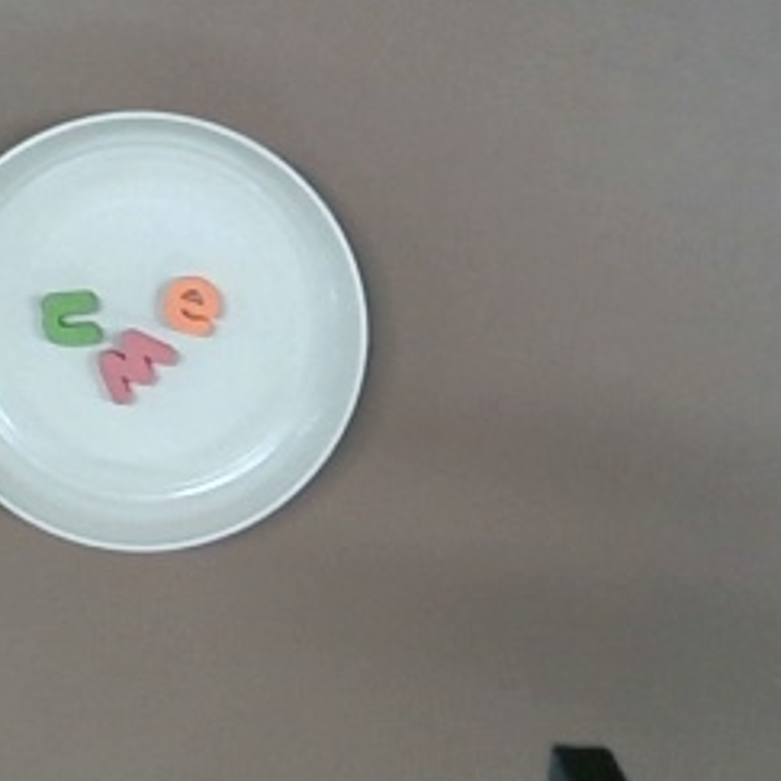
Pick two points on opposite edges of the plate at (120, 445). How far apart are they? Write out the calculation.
Physical size ≈ 20.0 cm
Edge pixels: (139, 114), (139, 551)
Size in pixels = 551 - 114 = 437 px
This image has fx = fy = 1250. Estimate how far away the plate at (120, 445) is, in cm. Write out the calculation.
Distance = focal length * physical size / size in pixels = 1250 * 20.0 / 437 = 57.2 cm
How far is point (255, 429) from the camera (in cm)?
57.9
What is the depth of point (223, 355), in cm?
57.1
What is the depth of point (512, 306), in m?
0.58
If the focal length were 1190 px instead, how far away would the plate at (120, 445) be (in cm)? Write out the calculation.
Distance = focal length * physical size / size in pixels = 1190 * 20.0 / 437 = 54.5 cm
